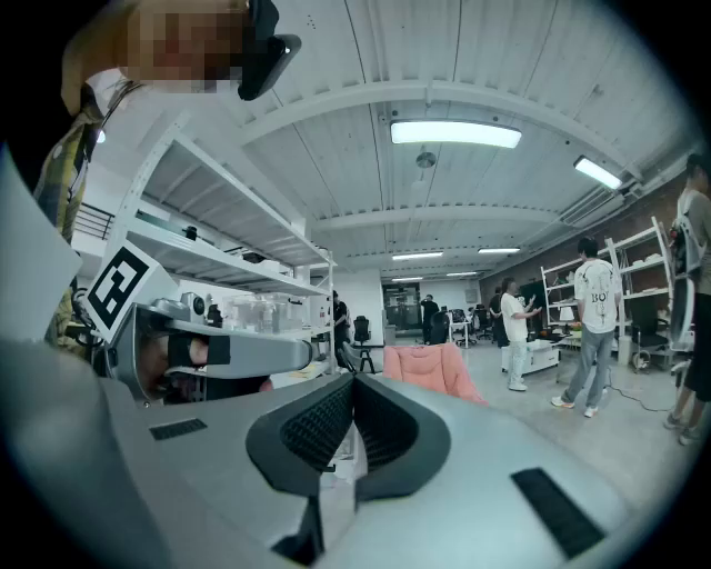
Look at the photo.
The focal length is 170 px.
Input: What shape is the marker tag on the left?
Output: The marker tag is square.
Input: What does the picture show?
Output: A fisheye view from a gripper shows a large workshop-like room with white shelves, a pink chair-like item and several people standing around.
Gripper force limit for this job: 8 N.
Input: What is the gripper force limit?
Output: The gripper force limit is 8 N.
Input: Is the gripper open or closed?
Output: Closed or nearly closed.
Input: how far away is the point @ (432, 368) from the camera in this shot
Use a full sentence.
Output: The point @ (432, 368) lies at roughly 4.1 ft from the camera.
